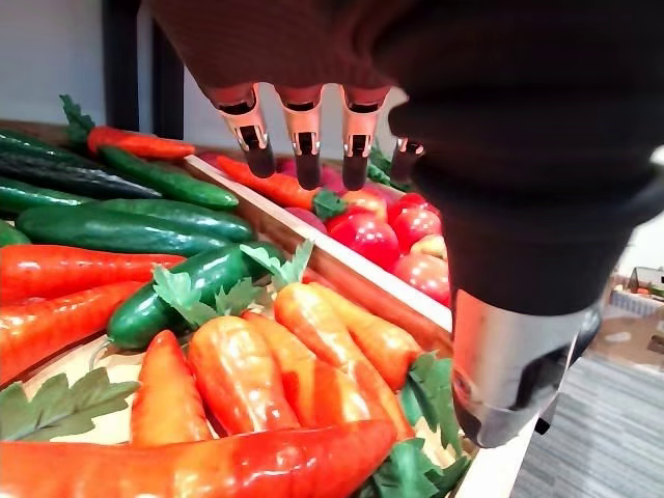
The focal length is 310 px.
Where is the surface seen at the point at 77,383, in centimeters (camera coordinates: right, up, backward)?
(-12.2, -5.8, -14.5)

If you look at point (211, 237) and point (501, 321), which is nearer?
point (501, 321)

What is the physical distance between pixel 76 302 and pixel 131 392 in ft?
0.312

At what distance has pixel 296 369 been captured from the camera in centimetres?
17.8

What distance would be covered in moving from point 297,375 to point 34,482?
11.0 centimetres

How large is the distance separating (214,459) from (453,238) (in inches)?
3.91

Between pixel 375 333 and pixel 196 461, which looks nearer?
pixel 196 461

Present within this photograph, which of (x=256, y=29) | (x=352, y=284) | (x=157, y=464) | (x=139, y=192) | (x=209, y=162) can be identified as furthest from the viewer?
(x=209, y=162)

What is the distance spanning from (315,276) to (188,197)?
0.199 m

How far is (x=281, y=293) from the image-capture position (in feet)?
0.772

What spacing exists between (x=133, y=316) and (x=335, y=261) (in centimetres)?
15.7

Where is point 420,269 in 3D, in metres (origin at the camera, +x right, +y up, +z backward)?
(0.078, -0.010, -0.303)

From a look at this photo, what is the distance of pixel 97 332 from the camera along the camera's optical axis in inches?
8.52

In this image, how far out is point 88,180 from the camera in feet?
1.165

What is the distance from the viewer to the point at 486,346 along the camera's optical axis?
0.247ft

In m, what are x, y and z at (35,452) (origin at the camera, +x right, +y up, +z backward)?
(-0.085, -0.054, -0.086)

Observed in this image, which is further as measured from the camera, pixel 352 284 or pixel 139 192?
pixel 139 192

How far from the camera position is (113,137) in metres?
0.471

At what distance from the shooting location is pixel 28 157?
13.18 inches

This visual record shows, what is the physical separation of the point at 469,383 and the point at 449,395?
106 millimetres

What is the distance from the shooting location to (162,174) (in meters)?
0.396

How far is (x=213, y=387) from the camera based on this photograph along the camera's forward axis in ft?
0.517

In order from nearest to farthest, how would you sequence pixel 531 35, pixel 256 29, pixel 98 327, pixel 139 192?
1. pixel 531 35
2. pixel 256 29
3. pixel 98 327
4. pixel 139 192
